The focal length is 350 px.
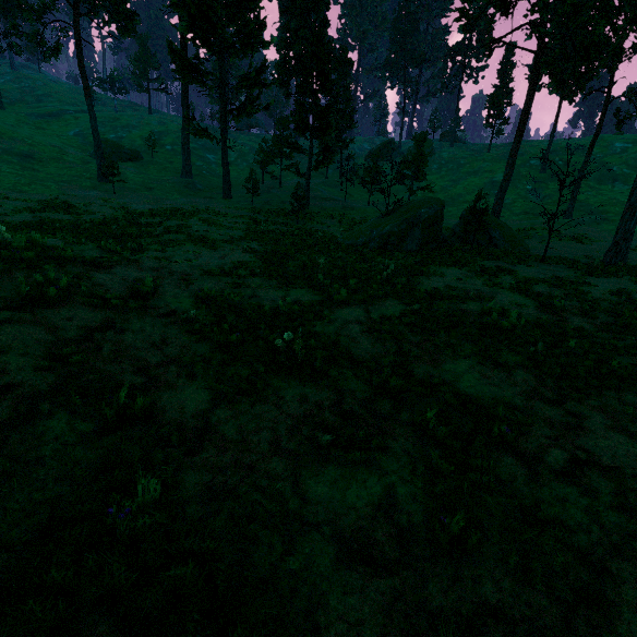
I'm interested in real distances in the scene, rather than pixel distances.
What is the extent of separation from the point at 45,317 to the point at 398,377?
21.0 ft

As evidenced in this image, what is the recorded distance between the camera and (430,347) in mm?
8233

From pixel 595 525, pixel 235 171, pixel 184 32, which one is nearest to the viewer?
pixel 595 525

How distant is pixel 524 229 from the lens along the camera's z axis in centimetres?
3194

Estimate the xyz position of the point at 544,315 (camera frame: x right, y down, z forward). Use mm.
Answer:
(7086, -73, 10775)

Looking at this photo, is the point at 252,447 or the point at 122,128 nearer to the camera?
the point at 252,447

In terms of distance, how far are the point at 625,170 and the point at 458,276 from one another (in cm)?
5295

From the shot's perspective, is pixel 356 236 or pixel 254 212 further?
pixel 254 212

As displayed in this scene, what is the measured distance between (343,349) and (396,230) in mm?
15250

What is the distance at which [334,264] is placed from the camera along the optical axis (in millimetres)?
16809

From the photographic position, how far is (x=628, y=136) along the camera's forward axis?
192ft

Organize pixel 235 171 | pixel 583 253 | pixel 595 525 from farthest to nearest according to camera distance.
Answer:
pixel 235 171, pixel 583 253, pixel 595 525

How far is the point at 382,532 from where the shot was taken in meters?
3.69

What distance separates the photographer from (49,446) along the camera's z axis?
420cm

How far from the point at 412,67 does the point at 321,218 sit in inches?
1957

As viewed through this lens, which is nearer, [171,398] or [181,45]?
[171,398]

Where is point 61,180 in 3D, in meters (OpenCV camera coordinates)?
(-25.54, -13.69, 35.81)

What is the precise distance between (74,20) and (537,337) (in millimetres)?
46820

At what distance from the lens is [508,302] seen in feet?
39.1

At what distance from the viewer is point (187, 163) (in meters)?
47.0

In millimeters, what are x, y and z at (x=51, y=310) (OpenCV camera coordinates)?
(-4879, -140, 6507)

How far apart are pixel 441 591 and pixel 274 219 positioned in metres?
33.4

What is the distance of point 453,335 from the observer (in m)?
8.83
